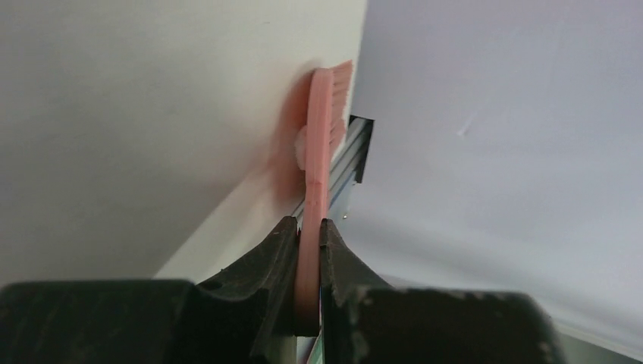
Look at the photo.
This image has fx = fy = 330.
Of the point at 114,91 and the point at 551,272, the point at 114,91 is lower.
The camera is 0.071 m above the work surface.
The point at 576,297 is 0.291 m above the work surface.
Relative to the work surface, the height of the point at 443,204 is 0.104 m.
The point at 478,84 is 0.084 m above the work surface.
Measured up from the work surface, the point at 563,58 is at 0.134 m.
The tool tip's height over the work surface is 0.032 m.
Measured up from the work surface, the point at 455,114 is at 0.077 m.
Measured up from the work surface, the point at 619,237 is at 0.263 m.
